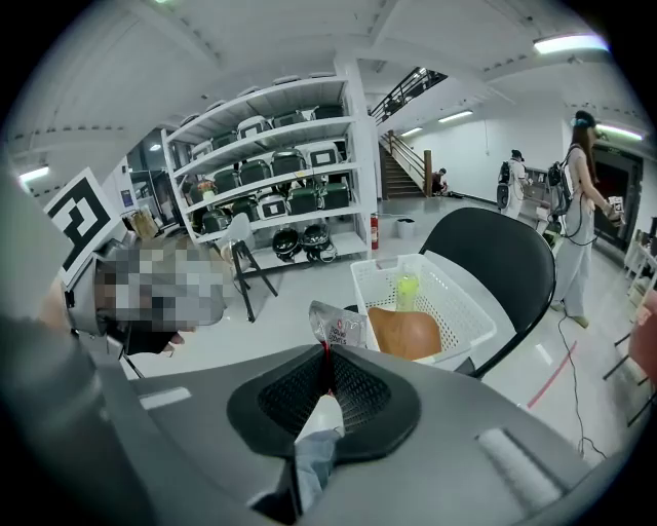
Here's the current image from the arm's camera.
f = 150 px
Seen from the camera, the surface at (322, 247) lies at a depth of 1.65 meters.
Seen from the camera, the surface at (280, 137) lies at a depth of 1.21 meters.
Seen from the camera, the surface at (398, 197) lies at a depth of 3.81 meters.
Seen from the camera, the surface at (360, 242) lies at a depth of 1.77 meters.
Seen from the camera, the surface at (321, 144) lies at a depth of 1.21 meters.
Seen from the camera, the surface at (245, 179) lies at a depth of 1.33 meters.
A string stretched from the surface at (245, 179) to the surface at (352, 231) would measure 1.46 meters.
